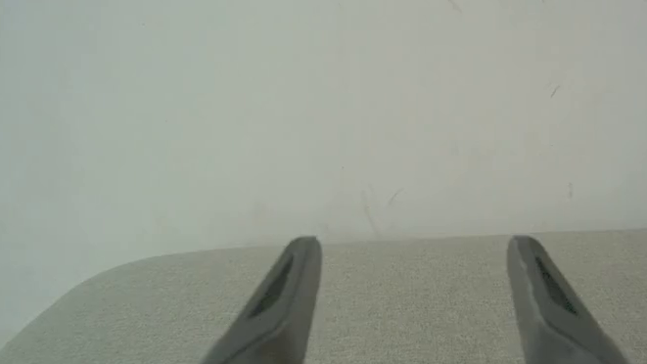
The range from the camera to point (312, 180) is 63.4 centimeters.
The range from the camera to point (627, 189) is 55.3 centimeters.
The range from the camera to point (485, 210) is 60.4 centimeters.
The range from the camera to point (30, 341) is 44.5 centimeters.
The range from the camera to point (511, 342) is 30.0 centimeters.
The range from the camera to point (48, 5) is 60.7 centimeters.
